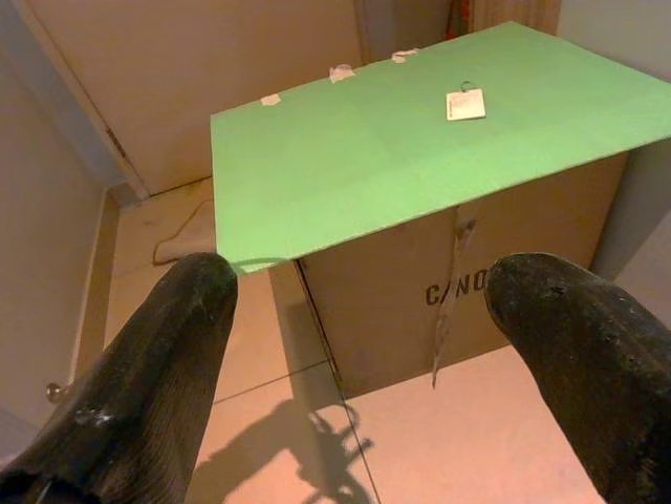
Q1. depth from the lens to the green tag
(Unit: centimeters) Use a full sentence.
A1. I don't see the green tag anywhere in the frame.

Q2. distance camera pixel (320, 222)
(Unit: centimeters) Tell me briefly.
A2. Roughly 49.8 centimetres.

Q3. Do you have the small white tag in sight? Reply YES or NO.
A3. YES

